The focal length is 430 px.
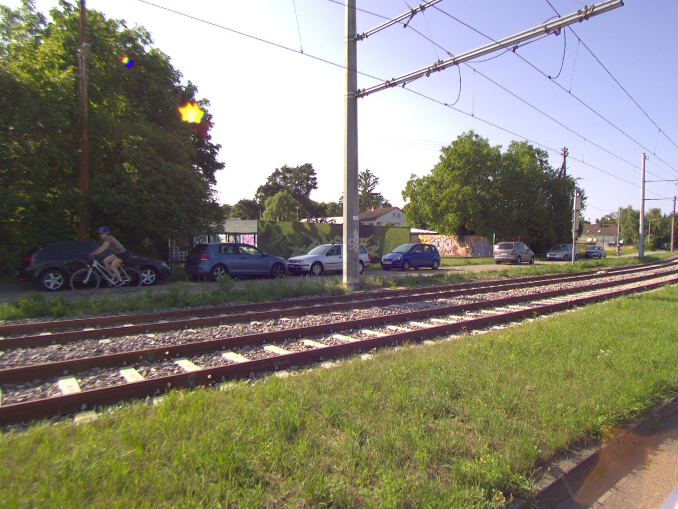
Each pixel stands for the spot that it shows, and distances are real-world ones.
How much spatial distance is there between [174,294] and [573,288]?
12506 mm

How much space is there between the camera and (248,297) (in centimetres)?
1131

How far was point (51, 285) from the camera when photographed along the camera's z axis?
13.0 meters

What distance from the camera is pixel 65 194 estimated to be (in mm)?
15423

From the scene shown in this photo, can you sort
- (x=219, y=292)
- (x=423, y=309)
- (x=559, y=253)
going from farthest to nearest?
1. (x=559, y=253)
2. (x=219, y=292)
3. (x=423, y=309)

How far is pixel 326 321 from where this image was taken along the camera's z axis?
8.34 meters

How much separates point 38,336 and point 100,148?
14.2 metres

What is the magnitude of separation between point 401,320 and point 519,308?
359 cm

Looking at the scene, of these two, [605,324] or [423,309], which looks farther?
[423,309]

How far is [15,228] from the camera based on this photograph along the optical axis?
14.9 m

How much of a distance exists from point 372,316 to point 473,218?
3891 centimetres

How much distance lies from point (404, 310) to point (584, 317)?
12.4 feet

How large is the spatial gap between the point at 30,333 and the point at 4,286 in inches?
315

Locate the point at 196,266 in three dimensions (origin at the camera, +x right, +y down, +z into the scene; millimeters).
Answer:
(-5146, 426, 15946)

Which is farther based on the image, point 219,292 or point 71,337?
point 219,292

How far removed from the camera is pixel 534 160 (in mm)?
43550

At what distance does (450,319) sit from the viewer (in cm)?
893

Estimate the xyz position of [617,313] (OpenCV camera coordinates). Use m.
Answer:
(5.05, 1.04, 7.60)

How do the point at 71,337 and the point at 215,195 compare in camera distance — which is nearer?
the point at 71,337

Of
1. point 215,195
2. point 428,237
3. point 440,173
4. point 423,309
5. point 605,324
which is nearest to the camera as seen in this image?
point 605,324

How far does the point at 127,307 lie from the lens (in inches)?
378

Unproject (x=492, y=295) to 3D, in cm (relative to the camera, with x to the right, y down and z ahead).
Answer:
(455, 118, 1259)

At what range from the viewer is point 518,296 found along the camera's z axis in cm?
1166
